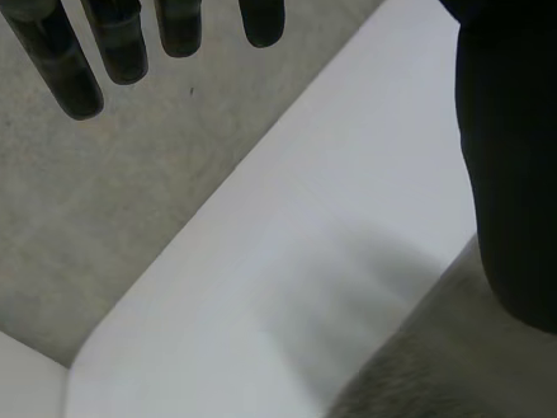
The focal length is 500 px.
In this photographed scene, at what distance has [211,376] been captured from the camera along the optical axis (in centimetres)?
34.9

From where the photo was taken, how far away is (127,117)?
56.7 cm

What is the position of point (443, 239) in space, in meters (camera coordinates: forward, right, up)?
(0.266, 0.088, -0.017)

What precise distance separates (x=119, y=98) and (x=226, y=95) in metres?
0.121

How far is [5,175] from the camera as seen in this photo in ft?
1.782

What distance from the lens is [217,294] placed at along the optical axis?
425 millimetres

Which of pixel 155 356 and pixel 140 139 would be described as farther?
pixel 140 139

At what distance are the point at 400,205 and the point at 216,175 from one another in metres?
0.340

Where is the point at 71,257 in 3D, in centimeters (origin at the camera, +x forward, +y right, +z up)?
(58.8, -24.5, -5.8)

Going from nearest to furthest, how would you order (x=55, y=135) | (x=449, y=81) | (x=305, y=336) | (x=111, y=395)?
(x=305, y=336) → (x=449, y=81) → (x=111, y=395) → (x=55, y=135)

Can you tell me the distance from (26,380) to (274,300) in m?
0.342

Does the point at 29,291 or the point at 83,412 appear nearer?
the point at 83,412

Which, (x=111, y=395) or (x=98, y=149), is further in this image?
(x=98, y=149)

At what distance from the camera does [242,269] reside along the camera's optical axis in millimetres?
419

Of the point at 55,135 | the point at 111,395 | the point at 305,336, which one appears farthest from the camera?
the point at 55,135

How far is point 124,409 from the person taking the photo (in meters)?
0.416

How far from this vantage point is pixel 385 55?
0.505 meters

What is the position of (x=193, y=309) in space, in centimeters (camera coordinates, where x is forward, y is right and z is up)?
(44.1, -7.6, -9.0)

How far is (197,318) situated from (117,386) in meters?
0.113

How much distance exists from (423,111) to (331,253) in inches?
5.12

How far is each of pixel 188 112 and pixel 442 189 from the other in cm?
36.9

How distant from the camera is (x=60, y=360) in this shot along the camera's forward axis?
60.6 cm

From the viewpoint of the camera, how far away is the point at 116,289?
614mm
